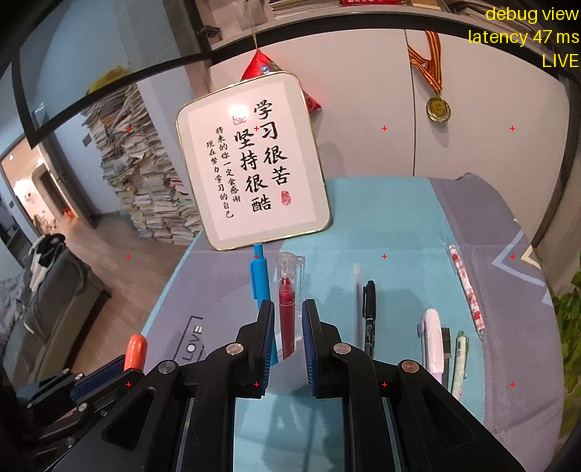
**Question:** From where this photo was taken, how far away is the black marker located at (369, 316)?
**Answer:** 21.2 cm.

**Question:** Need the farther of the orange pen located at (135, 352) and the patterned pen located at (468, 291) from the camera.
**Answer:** The patterned pen.

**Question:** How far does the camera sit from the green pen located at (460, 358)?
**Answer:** 14.8 cm.

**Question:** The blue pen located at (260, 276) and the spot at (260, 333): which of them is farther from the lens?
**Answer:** The blue pen located at (260, 276).

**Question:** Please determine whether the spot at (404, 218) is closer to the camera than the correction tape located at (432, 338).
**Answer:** No.

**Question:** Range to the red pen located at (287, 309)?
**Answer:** 12.4 cm.

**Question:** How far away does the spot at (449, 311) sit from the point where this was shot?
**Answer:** 19.1 cm.

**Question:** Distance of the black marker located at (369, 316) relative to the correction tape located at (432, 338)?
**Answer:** 7.1 cm.

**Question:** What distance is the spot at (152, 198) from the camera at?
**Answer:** 106.7 cm.

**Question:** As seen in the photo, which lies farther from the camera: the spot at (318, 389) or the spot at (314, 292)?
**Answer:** The spot at (314, 292).

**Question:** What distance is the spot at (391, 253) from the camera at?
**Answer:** 26.6 cm.

